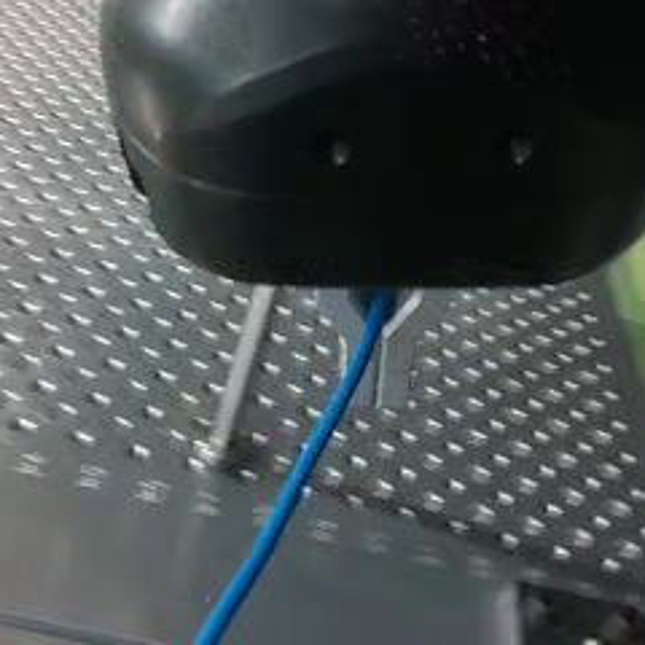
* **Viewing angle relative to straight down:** 53 deg
